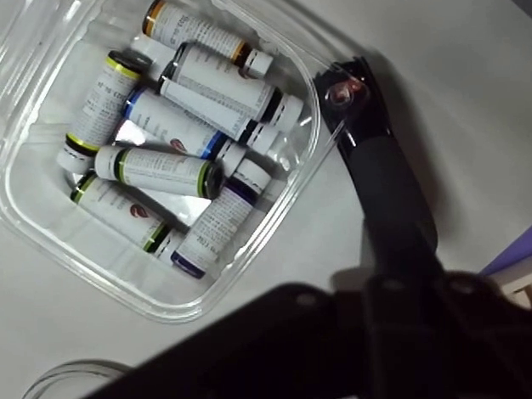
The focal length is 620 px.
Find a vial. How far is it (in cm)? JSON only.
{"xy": [174, 26], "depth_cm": 37.3}
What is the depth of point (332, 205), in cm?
40.9
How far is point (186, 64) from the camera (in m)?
0.35
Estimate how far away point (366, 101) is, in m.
0.34
